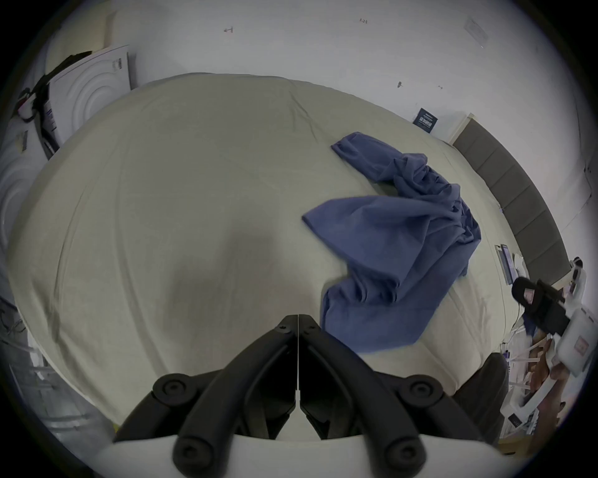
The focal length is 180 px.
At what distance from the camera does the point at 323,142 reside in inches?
11.70

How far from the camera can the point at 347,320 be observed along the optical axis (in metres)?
0.156

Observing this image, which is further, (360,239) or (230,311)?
(360,239)

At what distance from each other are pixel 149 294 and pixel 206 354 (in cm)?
7.7

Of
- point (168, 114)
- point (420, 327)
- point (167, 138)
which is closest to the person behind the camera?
point (420, 327)

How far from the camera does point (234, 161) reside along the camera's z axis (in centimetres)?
22.1

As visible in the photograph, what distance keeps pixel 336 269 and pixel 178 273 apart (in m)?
0.156

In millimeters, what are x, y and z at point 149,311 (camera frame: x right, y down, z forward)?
(-136, 66, 114)

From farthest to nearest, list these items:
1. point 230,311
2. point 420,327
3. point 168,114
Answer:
point 168,114
point 420,327
point 230,311

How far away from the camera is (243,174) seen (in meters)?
0.213

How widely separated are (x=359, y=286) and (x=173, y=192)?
23.8 centimetres

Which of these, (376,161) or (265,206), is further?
(376,161)

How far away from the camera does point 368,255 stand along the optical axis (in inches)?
7.34

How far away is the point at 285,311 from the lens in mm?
148

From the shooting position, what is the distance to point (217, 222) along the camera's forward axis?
17.2 cm

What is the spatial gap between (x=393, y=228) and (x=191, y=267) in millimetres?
226

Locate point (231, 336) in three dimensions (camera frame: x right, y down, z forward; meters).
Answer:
(-0.057, 0.081, 0.126)

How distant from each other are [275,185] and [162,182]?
0.507 ft

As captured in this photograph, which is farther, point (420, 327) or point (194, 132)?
point (194, 132)

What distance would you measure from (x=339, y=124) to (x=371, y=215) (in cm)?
31.0

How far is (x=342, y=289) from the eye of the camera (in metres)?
0.167

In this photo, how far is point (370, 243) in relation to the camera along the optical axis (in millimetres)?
190

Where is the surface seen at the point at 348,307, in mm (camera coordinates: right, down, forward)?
(48, 67, 162)
